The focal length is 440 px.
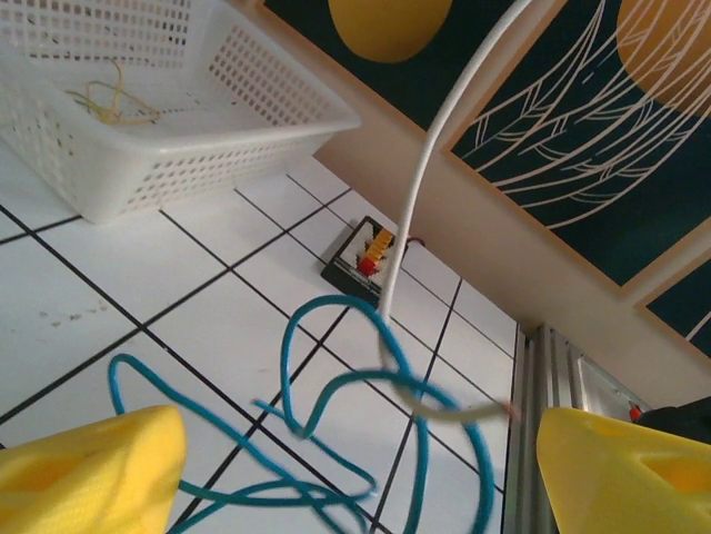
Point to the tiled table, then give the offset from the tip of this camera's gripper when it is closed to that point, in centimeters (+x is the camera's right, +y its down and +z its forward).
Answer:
[132, 256], offset (-16.7, -4.4, 23.4)

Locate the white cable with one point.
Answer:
(420, 168)

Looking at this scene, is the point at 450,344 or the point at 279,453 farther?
the point at 450,344

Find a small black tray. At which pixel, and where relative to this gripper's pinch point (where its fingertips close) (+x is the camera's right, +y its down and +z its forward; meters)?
[363,258], offset (0.010, -0.046, 0.368)

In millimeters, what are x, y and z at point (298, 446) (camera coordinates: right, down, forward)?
(-37, 119, 294)

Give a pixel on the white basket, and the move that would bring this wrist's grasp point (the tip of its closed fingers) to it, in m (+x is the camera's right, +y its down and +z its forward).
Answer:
[222,100], offset (-0.170, -0.252, 0.470)

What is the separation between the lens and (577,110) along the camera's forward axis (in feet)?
1.81

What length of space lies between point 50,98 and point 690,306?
0.73 meters

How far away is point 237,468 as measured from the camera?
0.26m

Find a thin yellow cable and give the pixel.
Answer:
[111, 100]

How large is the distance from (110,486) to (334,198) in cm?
52.1

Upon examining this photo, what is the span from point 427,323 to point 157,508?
1.383 ft

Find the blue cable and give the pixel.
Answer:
(329, 302)

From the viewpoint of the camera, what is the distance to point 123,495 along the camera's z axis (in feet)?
0.23

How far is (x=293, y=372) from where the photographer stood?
33.6cm

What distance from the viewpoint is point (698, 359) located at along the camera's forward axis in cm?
61.4

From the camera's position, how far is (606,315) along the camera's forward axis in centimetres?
63.5

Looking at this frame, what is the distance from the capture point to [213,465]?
0.26 meters

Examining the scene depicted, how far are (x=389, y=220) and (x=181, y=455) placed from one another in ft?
1.77

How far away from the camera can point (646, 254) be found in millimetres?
587

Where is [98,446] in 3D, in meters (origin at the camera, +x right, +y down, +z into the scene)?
(-0.043, 0.030, 0.073)

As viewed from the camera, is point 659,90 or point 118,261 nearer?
point 118,261

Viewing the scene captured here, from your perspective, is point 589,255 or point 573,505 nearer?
point 573,505
